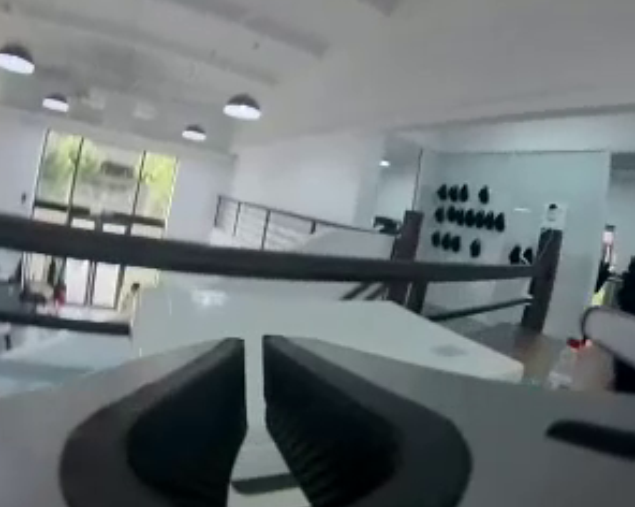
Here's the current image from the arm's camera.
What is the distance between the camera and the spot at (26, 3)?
254.0 cm
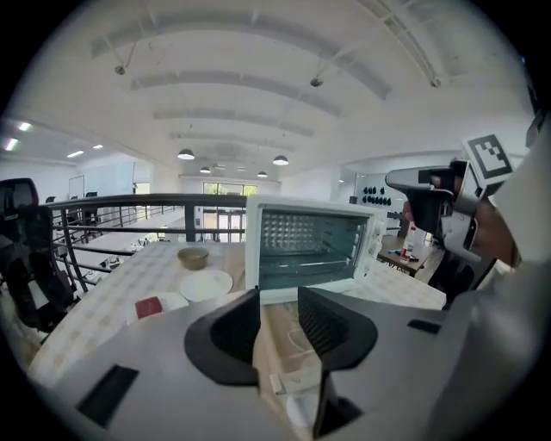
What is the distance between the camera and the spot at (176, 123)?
302.8 cm
